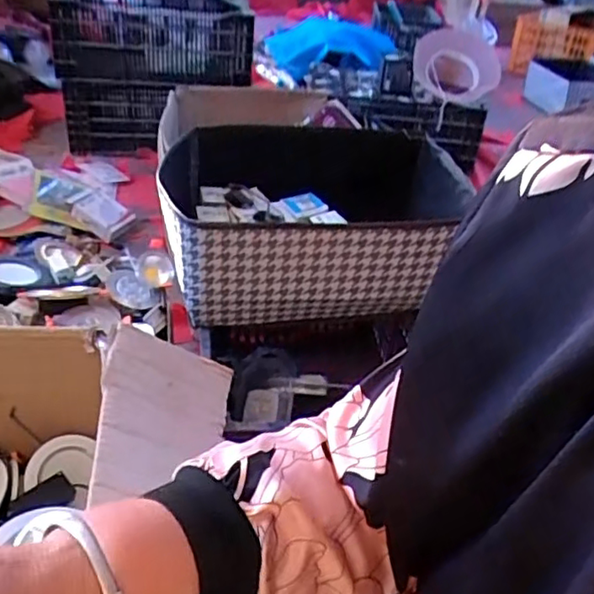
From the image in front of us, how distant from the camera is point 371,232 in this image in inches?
31.91

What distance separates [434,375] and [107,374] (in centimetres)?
44.3

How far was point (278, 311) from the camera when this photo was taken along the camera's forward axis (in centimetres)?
87.3

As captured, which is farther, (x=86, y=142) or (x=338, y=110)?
(x=86, y=142)

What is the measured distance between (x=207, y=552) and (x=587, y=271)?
0.656 feet

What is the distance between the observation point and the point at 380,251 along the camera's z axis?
829 mm

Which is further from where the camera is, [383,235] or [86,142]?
[86,142]

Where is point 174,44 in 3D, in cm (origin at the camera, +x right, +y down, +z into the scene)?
(-37.1, -76.6, 187.1)

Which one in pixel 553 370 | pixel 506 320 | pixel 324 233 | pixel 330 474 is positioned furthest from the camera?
pixel 324 233

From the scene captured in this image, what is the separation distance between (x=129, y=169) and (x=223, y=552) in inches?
75.25

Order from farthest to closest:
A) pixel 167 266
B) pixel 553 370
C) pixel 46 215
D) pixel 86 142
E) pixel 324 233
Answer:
pixel 86 142
pixel 46 215
pixel 167 266
pixel 324 233
pixel 553 370

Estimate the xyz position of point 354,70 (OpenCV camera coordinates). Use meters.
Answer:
(0.218, -0.858, 2.338)

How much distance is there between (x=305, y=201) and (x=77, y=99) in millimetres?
1522

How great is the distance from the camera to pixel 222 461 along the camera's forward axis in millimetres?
318

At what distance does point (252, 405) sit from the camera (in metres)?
1.042

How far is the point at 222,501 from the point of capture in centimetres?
29.6

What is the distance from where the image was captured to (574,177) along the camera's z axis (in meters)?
0.240

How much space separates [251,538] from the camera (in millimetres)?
287

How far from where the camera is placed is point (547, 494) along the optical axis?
0.228 metres

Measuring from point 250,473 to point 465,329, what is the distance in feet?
0.425

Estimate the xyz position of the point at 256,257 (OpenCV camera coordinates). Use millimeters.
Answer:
(-53, -51, 808)

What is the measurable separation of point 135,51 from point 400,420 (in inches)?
77.86

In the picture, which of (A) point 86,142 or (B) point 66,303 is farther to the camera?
(A) point 86,142
